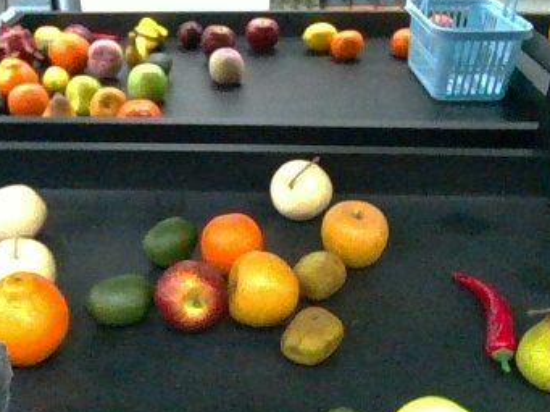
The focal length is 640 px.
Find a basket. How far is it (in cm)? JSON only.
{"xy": [462, 62], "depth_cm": 142.0}
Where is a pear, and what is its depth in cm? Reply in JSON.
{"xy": [544, 344], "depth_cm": 66.3}
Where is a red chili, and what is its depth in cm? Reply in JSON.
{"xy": [502, 343], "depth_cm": 70.6}
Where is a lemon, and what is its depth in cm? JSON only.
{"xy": [318, 36], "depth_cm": 178.4}
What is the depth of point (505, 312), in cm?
75.0
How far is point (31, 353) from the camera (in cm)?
67.7
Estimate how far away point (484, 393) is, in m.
0.670
